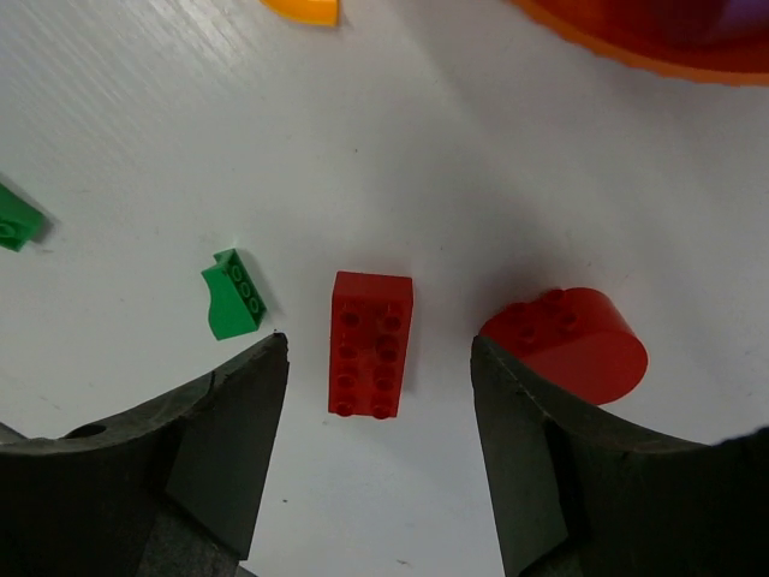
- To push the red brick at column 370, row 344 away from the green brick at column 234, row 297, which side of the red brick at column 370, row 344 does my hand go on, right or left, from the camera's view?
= left
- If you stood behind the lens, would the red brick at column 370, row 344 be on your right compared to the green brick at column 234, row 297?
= yes
